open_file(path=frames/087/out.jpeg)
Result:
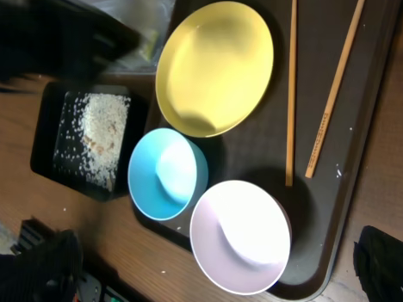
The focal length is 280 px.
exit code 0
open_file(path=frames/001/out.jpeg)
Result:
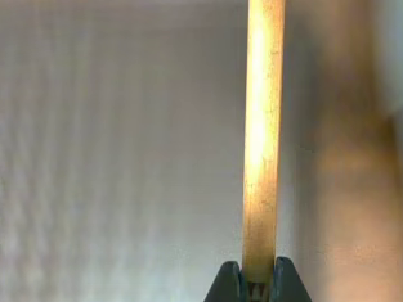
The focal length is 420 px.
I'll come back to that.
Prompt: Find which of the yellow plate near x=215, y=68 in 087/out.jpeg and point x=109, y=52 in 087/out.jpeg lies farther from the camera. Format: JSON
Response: {"value": "yellow plate near x=215, y=68 in 087/out.jpeg"}

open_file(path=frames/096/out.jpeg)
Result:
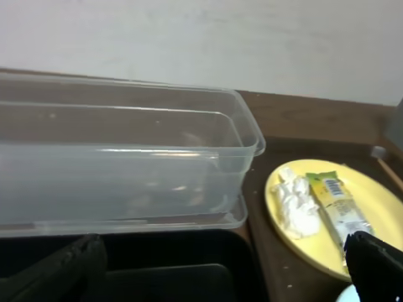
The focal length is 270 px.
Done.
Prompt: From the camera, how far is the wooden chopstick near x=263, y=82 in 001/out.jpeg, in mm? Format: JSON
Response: {"value_mm": 85}

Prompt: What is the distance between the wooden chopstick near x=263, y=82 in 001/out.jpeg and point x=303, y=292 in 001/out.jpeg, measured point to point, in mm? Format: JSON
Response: {"value_mm": 41}

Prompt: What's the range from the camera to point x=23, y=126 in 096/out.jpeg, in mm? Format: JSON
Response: {"value_mm": 344}

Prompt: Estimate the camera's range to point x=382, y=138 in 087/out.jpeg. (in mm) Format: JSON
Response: {"value_mm": 268}

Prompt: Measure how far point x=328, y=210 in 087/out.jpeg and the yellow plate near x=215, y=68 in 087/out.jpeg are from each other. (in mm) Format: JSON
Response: {"value_mm": 231}

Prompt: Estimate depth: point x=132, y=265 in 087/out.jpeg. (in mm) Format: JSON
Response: {"value_mm": 443}

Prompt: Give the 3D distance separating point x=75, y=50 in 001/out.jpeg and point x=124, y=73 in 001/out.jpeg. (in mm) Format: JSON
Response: {"value_mm": 39}

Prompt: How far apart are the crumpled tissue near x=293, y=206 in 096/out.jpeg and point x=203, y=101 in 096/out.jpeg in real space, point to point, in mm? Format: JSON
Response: {"value_mm": 167}

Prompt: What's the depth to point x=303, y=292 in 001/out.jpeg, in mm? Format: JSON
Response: {"value_mm": 74}

